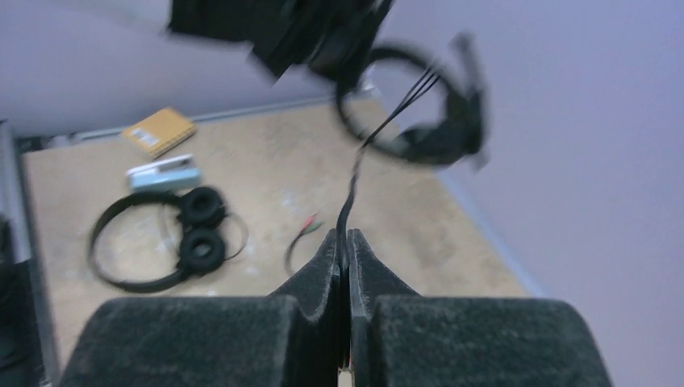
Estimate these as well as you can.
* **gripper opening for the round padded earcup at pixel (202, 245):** 62 mm.
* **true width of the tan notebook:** 102 mm.
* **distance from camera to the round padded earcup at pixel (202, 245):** 517 mm.
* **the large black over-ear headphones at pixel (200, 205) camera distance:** 537 mm.
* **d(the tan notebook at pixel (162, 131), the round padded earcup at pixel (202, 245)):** 260 mm.
